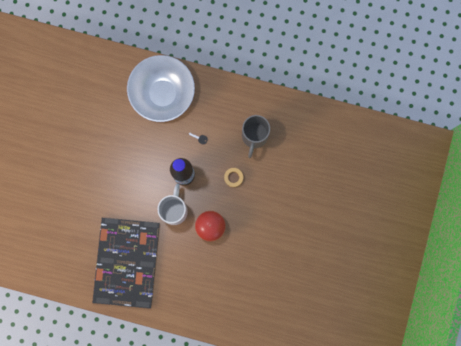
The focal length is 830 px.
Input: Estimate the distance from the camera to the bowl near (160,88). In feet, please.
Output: ~7.6ft
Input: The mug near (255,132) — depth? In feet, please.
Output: ~7.5ft
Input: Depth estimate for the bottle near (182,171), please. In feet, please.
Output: ~6.9ft
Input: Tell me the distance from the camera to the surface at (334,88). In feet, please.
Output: ~10.4ft
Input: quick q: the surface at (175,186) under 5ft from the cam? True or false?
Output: False
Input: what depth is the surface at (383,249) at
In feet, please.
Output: ~7.4ft
